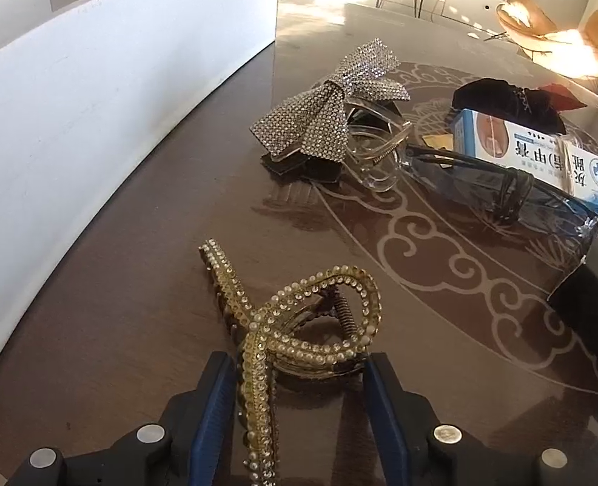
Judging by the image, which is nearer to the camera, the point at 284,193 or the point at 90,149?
the point at 90,149

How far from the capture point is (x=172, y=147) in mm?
212

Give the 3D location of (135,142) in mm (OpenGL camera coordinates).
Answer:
(-91, 57, -191)

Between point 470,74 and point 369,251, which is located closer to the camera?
point 369,251

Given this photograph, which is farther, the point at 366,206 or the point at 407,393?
the point at 366,206

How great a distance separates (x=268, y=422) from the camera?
105 mm

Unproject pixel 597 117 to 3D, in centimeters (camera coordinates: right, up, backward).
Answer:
(39.8, 17.6, -36.0)

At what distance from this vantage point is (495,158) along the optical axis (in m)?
0.19

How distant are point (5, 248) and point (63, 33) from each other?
0.09 metres

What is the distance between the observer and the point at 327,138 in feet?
0.54

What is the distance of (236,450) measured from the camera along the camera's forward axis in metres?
0.11

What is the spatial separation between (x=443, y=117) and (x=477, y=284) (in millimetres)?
156

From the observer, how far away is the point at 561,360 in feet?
0.45

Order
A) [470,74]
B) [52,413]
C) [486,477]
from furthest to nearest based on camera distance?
[470,74] → [52,413] → [486,477]

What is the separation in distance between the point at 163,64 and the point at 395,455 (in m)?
0.22

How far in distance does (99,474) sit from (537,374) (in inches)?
6.57

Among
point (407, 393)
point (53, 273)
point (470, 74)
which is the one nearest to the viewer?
point (407, 393)

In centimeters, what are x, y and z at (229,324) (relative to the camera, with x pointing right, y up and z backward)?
(-2.7, -3.1, -13.8)

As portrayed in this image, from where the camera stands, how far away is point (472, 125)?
0.20 meters

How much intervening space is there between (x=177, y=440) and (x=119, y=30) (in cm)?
17.5

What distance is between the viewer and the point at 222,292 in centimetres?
14.2

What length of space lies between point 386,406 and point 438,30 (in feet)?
1.74

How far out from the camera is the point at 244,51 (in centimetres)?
28.7
